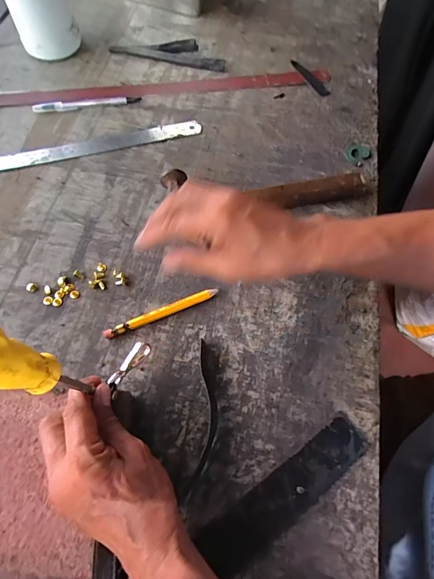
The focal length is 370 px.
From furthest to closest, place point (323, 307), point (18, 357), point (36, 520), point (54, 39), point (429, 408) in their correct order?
point (54, 39) > point (429, 408) > point (323, 307) > point (36, 520) > point (18, 357)

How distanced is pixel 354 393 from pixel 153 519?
21.1 cm

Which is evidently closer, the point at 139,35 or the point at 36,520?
the point at 36,520

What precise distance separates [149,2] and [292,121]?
1.258 feet

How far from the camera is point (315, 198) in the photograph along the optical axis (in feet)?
1.47

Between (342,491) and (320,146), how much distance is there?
16.28 inches

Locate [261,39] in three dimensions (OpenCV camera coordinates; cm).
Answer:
(7.5, -41.7, 61.4)

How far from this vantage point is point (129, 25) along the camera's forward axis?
635 millimetres

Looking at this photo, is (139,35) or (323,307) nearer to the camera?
(323,307)

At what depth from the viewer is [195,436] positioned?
0.33 m

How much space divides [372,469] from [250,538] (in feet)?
0.39

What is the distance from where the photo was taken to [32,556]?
27.1 cm

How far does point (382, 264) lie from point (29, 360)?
265 millimetres

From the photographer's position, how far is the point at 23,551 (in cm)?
27.2

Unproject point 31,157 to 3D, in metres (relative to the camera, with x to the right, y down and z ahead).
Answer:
(-0.242, -0.172, 0.480)

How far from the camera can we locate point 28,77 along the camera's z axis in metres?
0.56

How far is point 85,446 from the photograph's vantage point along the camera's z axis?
241mm

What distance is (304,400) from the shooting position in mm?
349

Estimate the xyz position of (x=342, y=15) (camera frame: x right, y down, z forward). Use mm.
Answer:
(219, -478, 644)

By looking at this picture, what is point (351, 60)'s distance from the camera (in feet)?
1.94

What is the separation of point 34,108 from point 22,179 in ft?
0.43

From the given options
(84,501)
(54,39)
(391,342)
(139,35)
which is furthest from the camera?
(391,342)

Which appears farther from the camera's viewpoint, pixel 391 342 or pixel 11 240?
pixel 391 342
